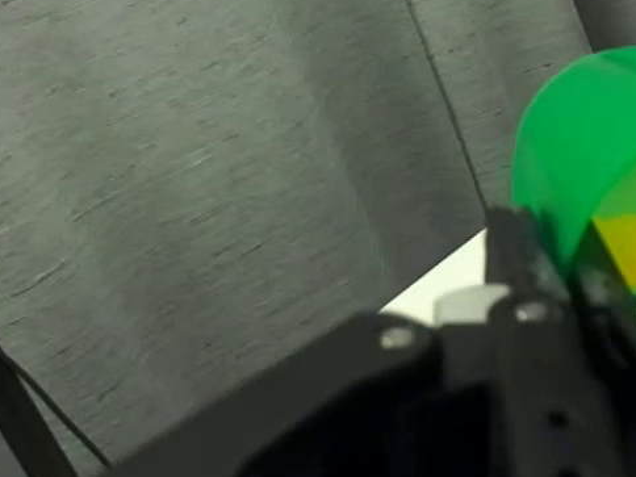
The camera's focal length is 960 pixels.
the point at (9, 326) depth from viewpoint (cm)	83.9
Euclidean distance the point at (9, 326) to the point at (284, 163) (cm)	30.7
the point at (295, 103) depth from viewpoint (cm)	98.7
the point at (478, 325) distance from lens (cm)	13.0
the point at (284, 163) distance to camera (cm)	98.1
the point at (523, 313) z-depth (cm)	12.7
